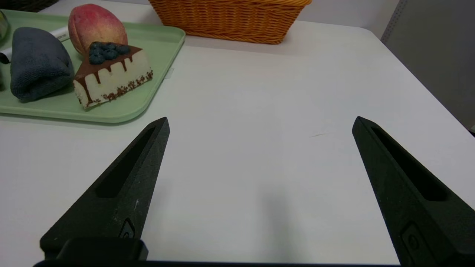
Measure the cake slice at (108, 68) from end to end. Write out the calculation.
Actual size: about 8.8 cm
Endpoints: (73, 82), (145, 54)
Size in pixels = sqrt((145 - 73)^2 + (82 - 54)^2) = 77 px
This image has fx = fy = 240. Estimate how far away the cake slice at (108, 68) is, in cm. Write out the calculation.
Distance = focal length * actual size / size in pixels = 240 * 8.8 / 77 = 27.4 cm
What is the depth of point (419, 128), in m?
0.297
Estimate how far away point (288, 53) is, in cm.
41.8
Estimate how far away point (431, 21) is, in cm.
60.8
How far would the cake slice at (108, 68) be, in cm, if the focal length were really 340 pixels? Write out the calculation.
Distance = focal length * actual size / size in pixels = 340 * 8.8 / 77 = 38.9 cm
